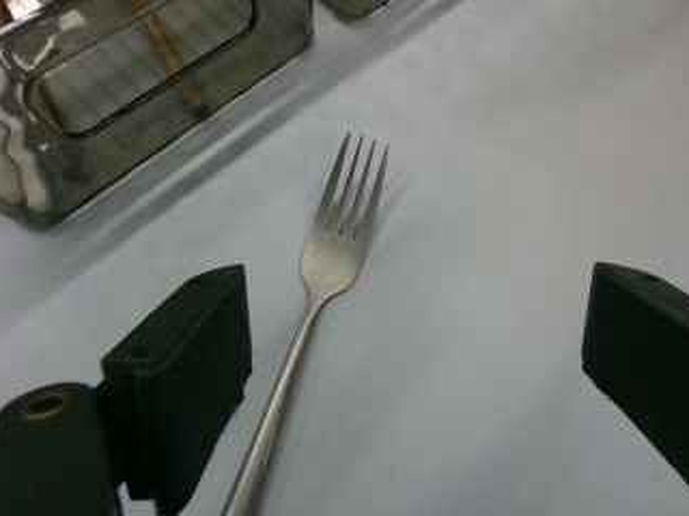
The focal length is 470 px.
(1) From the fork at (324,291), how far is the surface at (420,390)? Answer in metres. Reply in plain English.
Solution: About 0.052 metres, straight-line.
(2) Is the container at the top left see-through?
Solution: Yes, you can see through it.
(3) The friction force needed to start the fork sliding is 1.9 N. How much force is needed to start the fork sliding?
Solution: It takes 1.9 N to start the fork sliding.
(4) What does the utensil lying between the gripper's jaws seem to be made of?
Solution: It seems to be made of metal.
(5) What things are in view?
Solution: A fork, a see-through container, part of another container, black gripper jaws and a pale surface.
